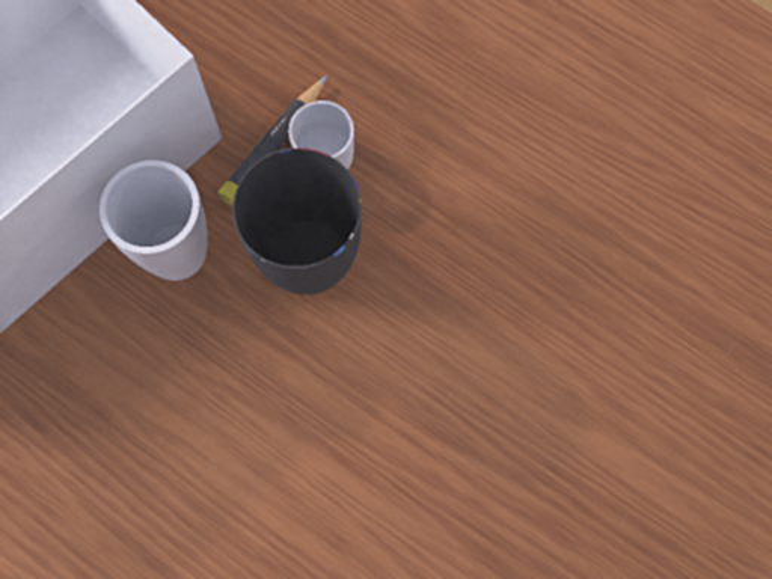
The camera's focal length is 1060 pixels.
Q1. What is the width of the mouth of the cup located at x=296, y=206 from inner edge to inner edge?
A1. 0.09 m

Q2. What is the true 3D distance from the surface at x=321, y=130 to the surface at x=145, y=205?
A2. 0.17 m

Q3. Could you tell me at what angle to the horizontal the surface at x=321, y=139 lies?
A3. 0 deg

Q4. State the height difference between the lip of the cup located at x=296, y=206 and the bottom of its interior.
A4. 0.12 m

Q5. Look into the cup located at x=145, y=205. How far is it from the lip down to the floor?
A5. 0.10 m

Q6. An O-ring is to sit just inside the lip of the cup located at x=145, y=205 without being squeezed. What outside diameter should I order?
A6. 0.07 m

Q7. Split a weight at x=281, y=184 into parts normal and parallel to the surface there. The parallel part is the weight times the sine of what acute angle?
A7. 85 deg

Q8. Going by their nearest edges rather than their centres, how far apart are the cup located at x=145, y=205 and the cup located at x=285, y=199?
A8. 0.03 m

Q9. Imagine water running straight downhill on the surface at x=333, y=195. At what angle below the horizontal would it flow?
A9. 83 deg

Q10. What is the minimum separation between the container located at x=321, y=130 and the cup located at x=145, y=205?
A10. 0.09 m

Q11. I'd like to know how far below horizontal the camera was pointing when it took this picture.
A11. 74 deg

